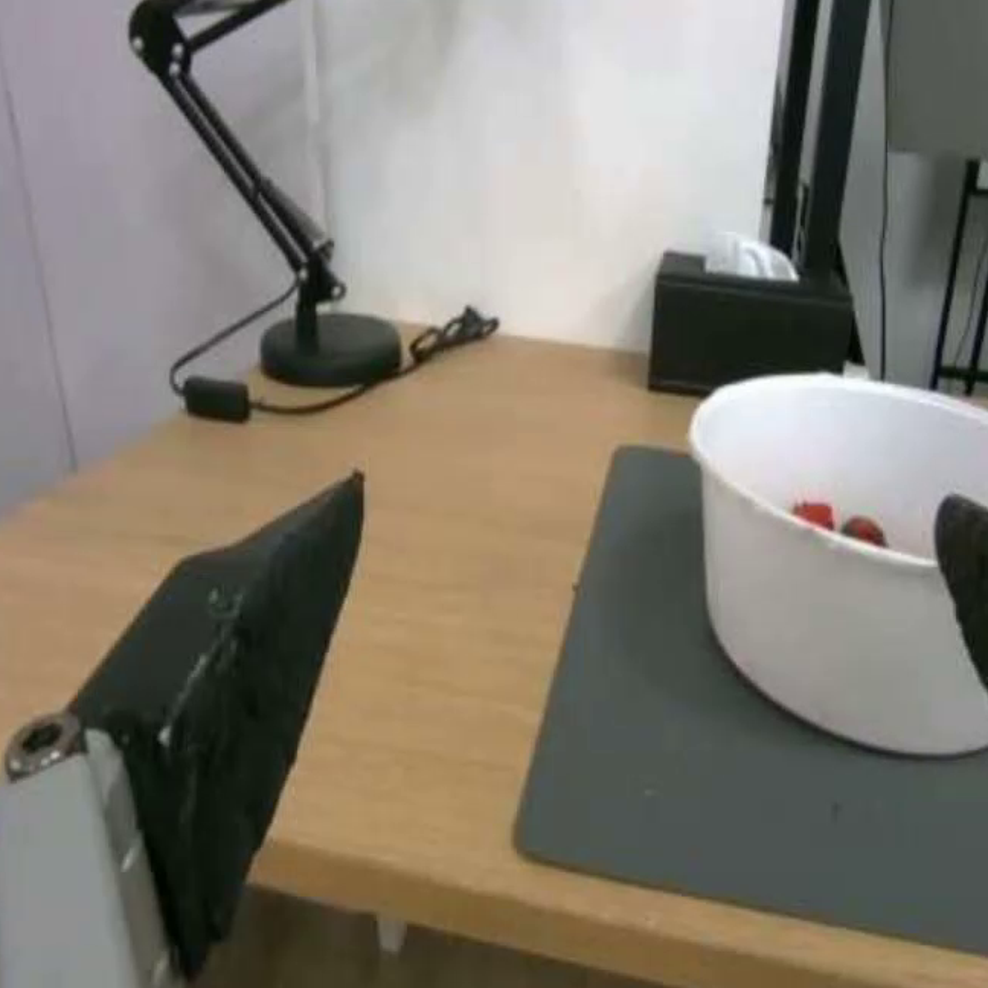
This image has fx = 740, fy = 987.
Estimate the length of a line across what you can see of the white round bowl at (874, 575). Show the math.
True size ≈ 22.0 cm
Edge pixels: (818, 725), (941, 397)
Size in the image = √((941 - 818)² + (725 - 397)²) = 350 px
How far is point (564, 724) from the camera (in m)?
0.40
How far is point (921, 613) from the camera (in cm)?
34.1
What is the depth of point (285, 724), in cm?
10.2
